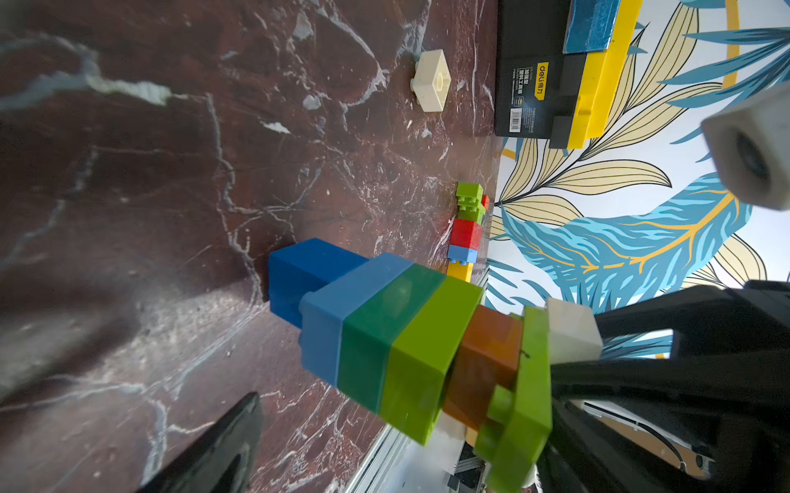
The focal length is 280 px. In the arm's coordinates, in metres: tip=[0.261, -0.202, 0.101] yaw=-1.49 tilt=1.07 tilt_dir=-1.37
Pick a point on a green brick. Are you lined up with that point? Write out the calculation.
Green brick: at (374, 325)
Spot straight below the gripper: (394, 402)
Error right in the image ≈ 0.004 m
Error up in the image ≈ 0.024 m
Image right, in the arm's axes = (cos(yaw), sin(yaw)) = (cos(-1.49), sin(-1.49)) = (0.081, -0.997)
Image up, in the arm's axes = (-sin(yaw), cos(yaw)) = (0.997, 0.081)
Move = error right × image right + error up × image up = 0.004 × (0.081, -0.997) + 0.024 × (0.997, 0.081) = (0.024, -0.002) m
Target = tip + move = (0.261, -0.202) + (0.024, -0.002) = (0.285, -0.204) m
Distance to move = √(0.024² + (-0.002)²) = 0.024 m
Lined up (within 0.02 m)? 0.024 ≥ 0.02, so no
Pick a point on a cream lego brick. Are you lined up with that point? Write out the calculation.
Cream lego brick: at (432, 77)
Spot straight below the gripper: (394, 402)
Error right in the image ≈ 0.179 m
Error up in the image ≈ 0.121 m
Image right, in the arm's axes = (cos(yaw), sin(yaw)) = (cos(-1.49), sin(-1.49)) = (0.081, -0.997)
Image up, in the arm's axes = (-sin(yaw), cos(yaw)) = (0.997, 0.081)
Move = error right × image right + error up × image up = 0.179 × (0.081, -0.997) + 0.121 × (0.997, 0.081) = (0.135, -0.169) m
Target = tip + move = (0.261, -0.202) + (0.135, -0.169) = (0.396, -0.371) m
Distance to move = √(0.135² + (-0.169)²) = 0.216 m
Lined up (within 0.02 m)? 0.216 ≥ 0.02, so no
